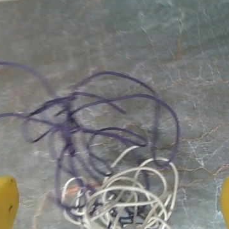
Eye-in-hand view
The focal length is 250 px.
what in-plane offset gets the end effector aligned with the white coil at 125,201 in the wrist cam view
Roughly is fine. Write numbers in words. right: zero centimetres, then down: eight centimetres
